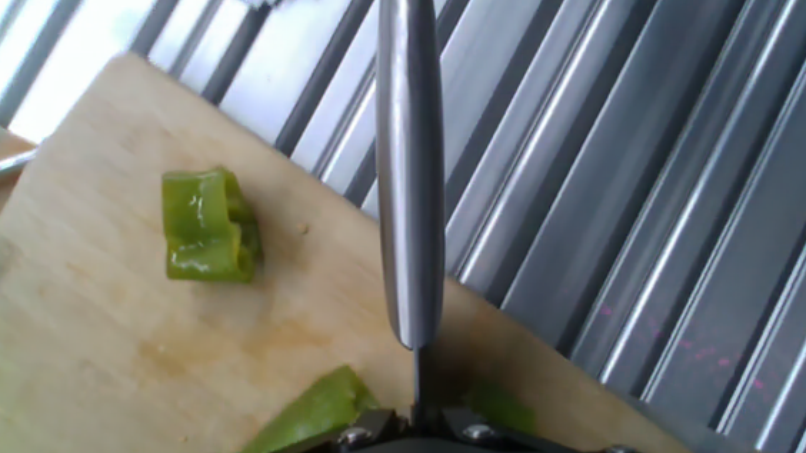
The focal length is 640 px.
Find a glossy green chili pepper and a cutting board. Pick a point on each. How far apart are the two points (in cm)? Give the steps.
Glossy green chili pepper: at (210, 222), depth: about 25.6 cm
Cutting board: at (136, 367), depth: about 27.4 cm
Gap in the image plane: about 7.1 cm
Depth gap = 27.4 - 25.6 = 1.8 cm
Total distance = sqrt(gap in the image plane^2 + depth gap^2) = sqrt(7.1^2 + 1.8^2) = 7.3 cm
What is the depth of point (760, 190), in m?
0.305
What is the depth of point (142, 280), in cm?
27.5
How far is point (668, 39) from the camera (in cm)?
30.8
